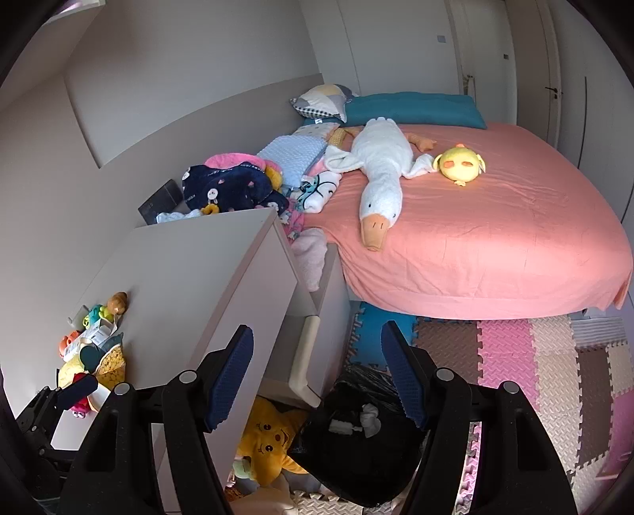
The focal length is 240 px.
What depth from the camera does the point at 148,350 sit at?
243 millimetres

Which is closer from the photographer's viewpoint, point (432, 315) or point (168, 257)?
point (168, 257)

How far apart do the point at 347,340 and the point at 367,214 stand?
0.540m

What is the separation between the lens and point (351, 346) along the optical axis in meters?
0.964

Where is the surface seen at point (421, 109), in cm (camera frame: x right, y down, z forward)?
(74.5, -111.3, 134.9)

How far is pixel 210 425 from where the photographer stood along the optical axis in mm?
61

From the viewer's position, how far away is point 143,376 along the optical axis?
216 millimetres

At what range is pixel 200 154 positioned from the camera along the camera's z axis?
0.781m

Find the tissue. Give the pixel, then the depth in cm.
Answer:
(370, 416), 70.1 cm

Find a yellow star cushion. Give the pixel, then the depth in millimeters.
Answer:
[269, 439], 662 millimeters

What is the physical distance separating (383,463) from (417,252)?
707 millimetres

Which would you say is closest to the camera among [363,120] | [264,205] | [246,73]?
[264,205]

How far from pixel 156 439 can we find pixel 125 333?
0.186 meters

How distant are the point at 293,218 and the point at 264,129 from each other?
789mm

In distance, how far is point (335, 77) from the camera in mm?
2084

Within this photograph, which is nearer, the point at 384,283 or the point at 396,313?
the point at 384,283

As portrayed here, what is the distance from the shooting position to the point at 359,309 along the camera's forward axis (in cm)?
108.4

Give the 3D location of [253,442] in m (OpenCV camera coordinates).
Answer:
(-0.215, 0.595, 0.644)

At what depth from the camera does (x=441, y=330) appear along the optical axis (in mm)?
898
